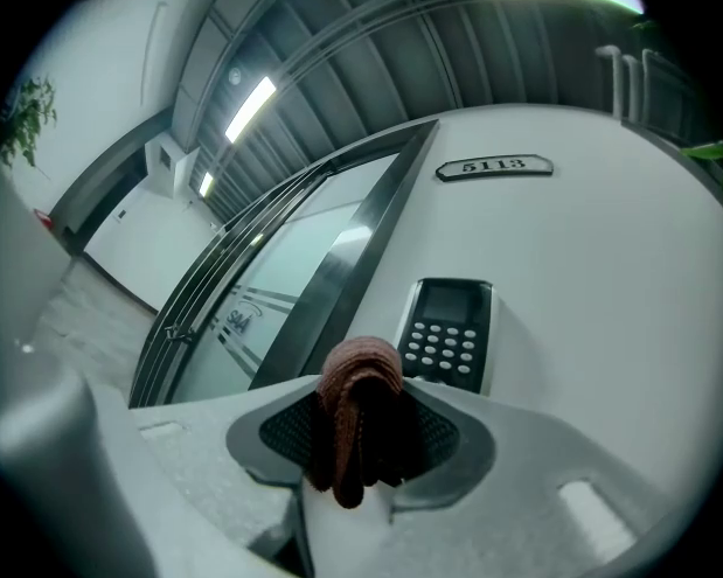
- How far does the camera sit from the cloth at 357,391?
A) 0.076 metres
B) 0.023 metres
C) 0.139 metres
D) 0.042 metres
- A)
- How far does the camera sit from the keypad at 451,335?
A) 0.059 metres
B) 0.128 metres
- B)
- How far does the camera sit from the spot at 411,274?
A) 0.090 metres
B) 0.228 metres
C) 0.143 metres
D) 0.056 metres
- B)
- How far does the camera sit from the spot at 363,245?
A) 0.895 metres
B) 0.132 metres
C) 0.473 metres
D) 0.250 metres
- D)
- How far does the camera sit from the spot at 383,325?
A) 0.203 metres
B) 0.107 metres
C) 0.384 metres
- A)
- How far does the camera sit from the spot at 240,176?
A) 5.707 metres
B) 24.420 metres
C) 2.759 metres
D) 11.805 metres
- C)
